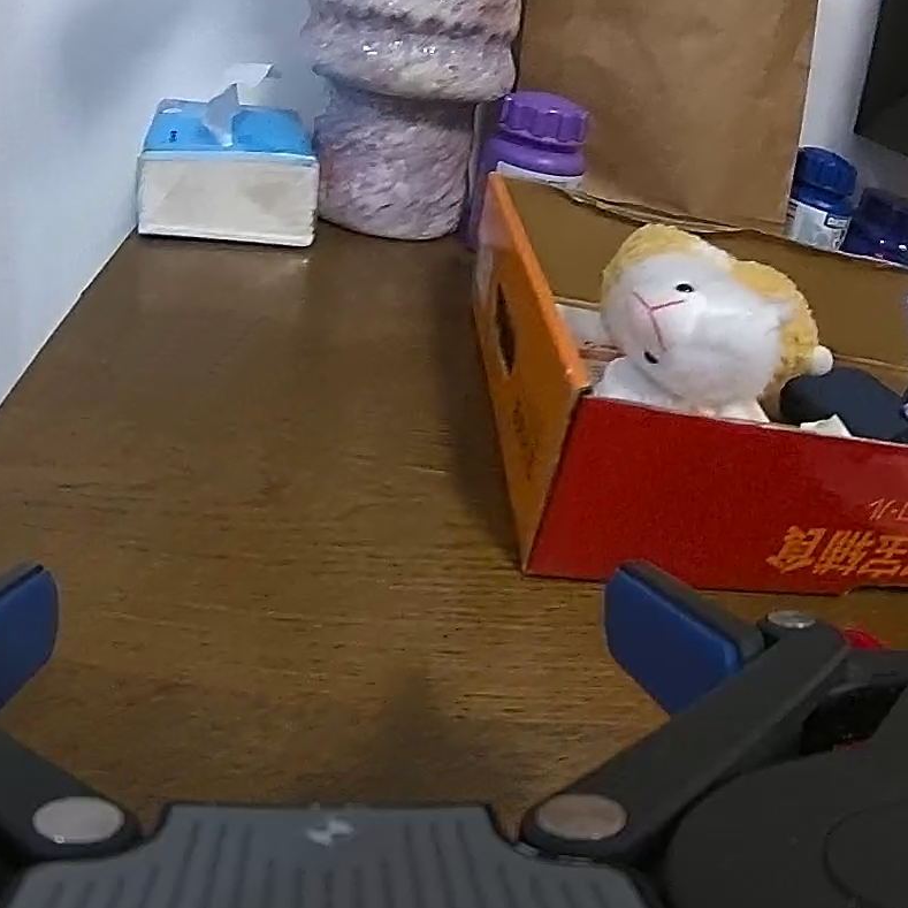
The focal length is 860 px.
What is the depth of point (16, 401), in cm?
32.1
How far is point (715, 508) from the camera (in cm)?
24.9
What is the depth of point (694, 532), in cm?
25.5
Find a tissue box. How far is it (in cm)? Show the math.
Pixel: (252, 180)
Edge pixels: (139, 164), (317, 179)
Span in the image = sqrt((317 - 139)^2 + (179 - 164)^2) = 179 px
Physical span: about 9.9 cm
Distance = focal length * physical span / span in the image = 860 * 9.9 / 179 = 47.6 cm
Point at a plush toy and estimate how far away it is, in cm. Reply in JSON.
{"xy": [706, 330], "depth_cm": 27.2}
